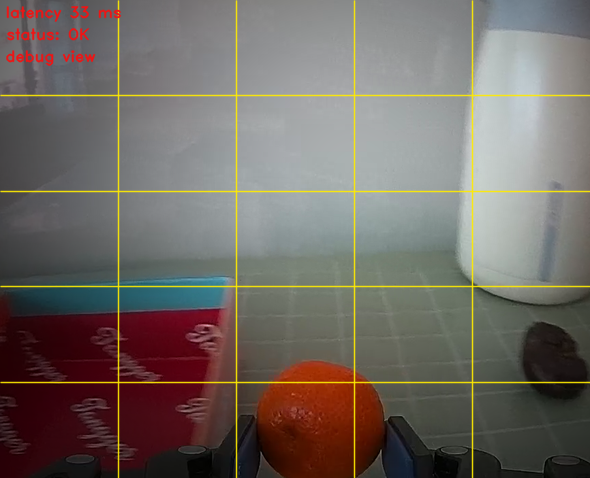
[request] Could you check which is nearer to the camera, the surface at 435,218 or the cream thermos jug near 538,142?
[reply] cream thermos jug near 538,142
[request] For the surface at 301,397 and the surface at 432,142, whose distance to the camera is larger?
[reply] surface at 432,142
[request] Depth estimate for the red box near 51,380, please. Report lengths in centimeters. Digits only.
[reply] 30.8
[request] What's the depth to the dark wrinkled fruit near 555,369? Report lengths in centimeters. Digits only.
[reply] 26.1
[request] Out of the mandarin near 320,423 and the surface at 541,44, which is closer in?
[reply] mandarin near 320,423
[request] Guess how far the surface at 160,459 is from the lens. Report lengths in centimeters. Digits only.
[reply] 9.1
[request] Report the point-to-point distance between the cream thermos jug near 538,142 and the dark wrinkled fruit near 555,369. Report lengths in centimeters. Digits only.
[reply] 16.5
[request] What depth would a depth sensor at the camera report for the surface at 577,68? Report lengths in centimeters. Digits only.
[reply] 31.5
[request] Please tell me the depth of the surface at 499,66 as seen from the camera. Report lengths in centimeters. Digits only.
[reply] 34.3
